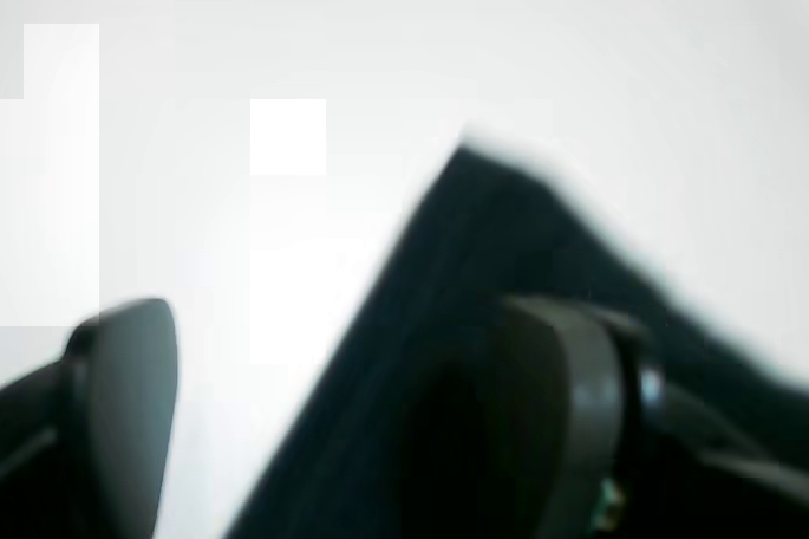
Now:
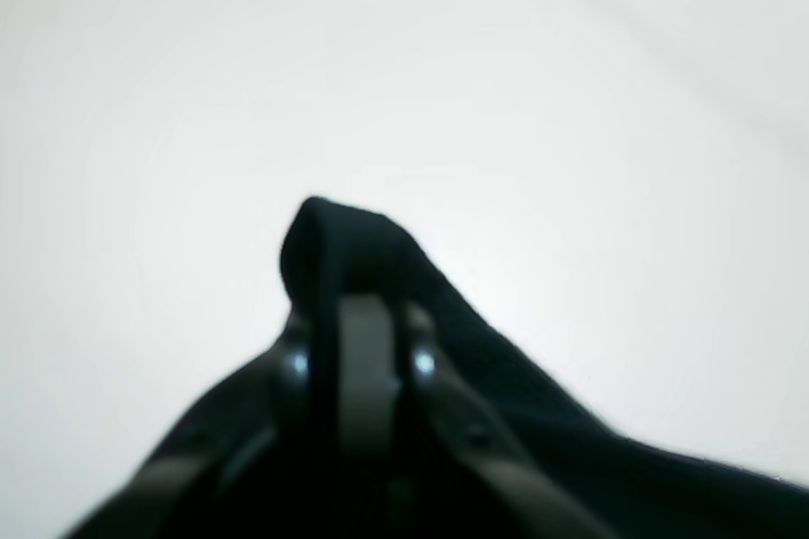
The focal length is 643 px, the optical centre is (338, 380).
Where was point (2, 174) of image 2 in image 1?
out of view
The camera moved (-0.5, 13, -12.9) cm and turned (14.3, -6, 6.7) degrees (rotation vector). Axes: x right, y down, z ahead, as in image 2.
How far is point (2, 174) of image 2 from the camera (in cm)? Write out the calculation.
Match in image 1: out of view, so can't triangulate
Depth by eye ≈ 25.2 cm
